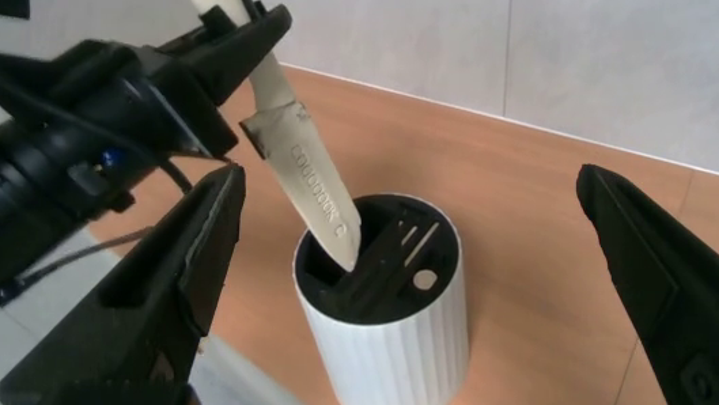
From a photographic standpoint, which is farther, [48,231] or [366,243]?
[366,243]

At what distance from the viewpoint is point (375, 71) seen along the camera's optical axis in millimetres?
903

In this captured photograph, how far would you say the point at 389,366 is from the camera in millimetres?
372

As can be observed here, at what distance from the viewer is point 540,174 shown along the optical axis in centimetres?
70.4

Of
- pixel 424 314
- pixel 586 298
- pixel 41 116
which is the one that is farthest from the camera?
pixel 586 298

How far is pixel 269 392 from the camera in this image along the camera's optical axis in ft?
1.727

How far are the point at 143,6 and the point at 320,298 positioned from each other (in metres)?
0.912

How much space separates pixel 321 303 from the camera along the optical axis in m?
0.369

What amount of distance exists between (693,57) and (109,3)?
1.063 m

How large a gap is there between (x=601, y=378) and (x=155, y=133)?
1.583 feet

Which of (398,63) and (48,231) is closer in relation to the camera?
(48,231)

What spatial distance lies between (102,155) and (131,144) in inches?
0.65

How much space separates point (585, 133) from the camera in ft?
2.288

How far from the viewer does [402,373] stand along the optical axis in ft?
1.247

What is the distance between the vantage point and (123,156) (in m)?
0.246

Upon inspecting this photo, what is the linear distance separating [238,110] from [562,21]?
2.367 ft

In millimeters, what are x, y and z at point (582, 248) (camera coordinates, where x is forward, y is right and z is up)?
(591, 306, -63)

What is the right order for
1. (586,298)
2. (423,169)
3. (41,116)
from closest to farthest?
(41,116) < (586,298) < (423,169)

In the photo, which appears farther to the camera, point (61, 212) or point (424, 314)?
point (424, 314)

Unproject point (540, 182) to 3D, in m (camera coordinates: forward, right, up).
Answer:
(0.693, 0.291, 0.032)

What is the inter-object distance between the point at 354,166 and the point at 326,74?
299 mm

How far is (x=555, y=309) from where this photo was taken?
0.530 meters

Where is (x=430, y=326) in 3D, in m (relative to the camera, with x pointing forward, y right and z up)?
(0.364, 0.058, -0.102)
